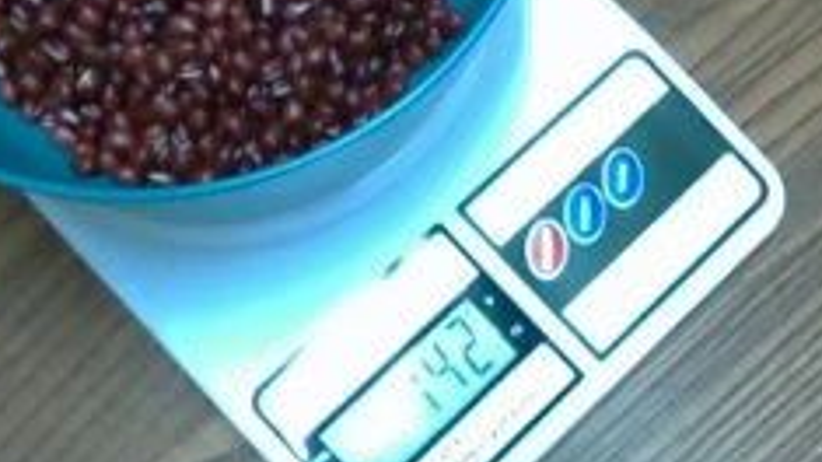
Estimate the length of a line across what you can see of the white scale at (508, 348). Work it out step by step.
Physical span: about 15.1 cm
Edge pixels: (215, 400), (627, 17)
Span in the image = sqrt((627 - 215)^2 + (400 - 17)^2) = 563 px
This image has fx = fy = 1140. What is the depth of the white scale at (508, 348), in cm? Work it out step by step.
Distance = focal length * physical span / span in the image = 1140 * 15.1 / 563 = 30.6 cm
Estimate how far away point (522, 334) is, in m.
0.30
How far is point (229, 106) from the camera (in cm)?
27.2
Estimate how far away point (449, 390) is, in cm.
29.5
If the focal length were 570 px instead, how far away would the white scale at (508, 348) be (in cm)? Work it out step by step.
Distance = focal length * physical span / span in the image = 570 * 15.1 / 563 = 15.3 cm
